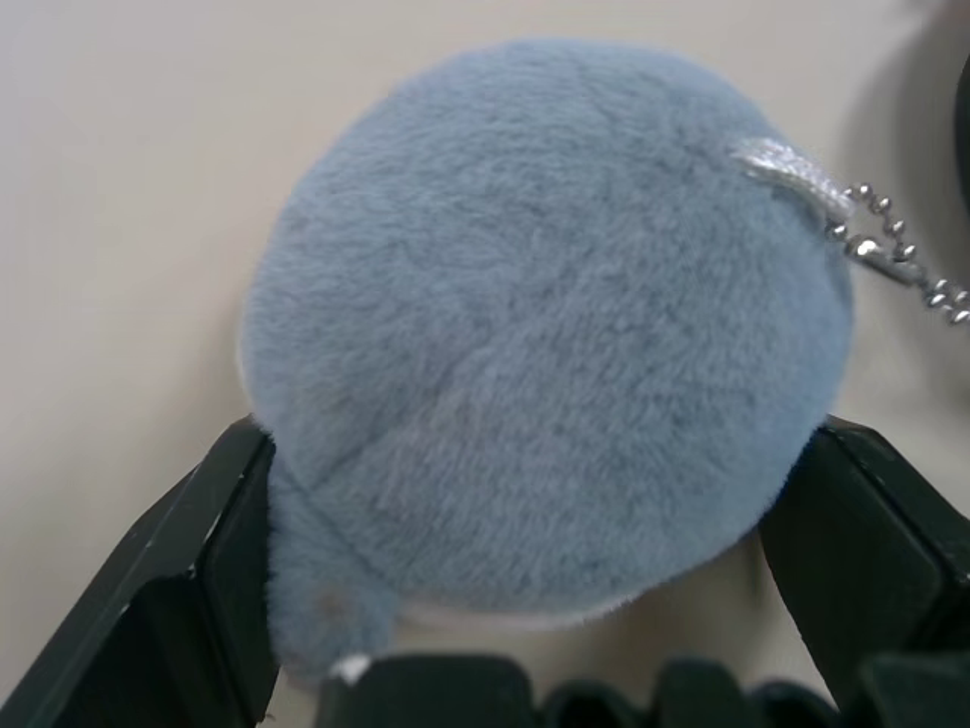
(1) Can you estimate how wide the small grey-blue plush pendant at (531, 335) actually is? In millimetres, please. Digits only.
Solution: 76
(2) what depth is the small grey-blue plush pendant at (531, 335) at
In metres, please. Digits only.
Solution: 0.07
